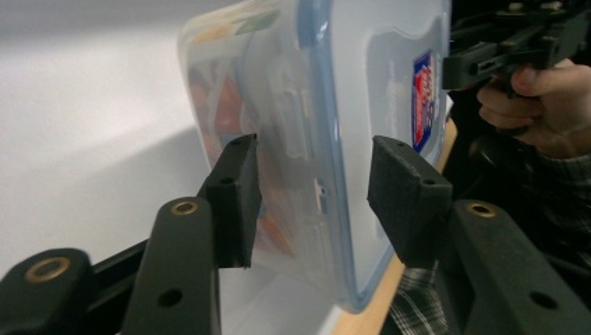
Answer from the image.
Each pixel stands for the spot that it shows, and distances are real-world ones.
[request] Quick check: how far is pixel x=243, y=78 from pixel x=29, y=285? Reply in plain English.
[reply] Measured point to point, pixel x=243, y=78 and pixel x=29, y=285 are 3.3 in apart.
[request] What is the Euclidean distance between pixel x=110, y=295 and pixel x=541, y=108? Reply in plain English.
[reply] Measured in 3D, the distance from pixel x=110, y=295 to pixel x=541, y=108 is 13.8 in.
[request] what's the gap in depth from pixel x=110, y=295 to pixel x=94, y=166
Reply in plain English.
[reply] The range offset of pixel x=94, y=166 beyond pixel x=110, y=295 is 2.7 in.
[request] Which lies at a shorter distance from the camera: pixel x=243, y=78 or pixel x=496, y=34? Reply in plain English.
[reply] Between pixel x=496, y=34 and pixel x=243, y=78, the nearer to the camera turns out to be pixel x=243, y=78.
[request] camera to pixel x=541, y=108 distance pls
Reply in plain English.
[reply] Along the camera's viewing axis, pixel x=541, y=108 is 10.9 in out.
